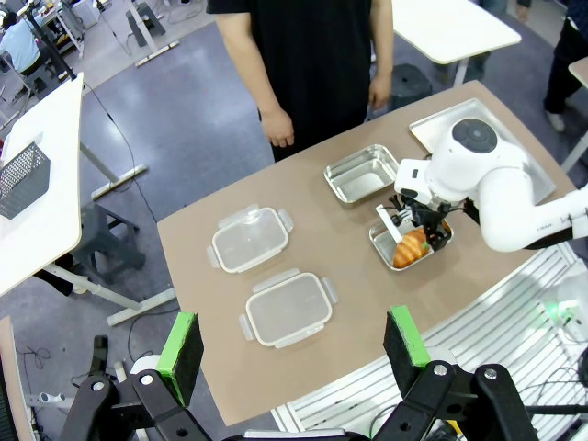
(1) whats closer to the camera point (248, 230) or point (71, 103)
Solution: From the camera's viewpoint, the closer of point (248, 230) and point (71, 103) is point (248, 230).
(2) How far does the camera sit from point (501, 35)?
Solution: Point (501, 35) is at a depth of 112.5 cm.
(3) Compute the depth of point (453, 258) in camera coordinates.
Solution: The range from the camera to point (453, 258) is 75.7 cm.
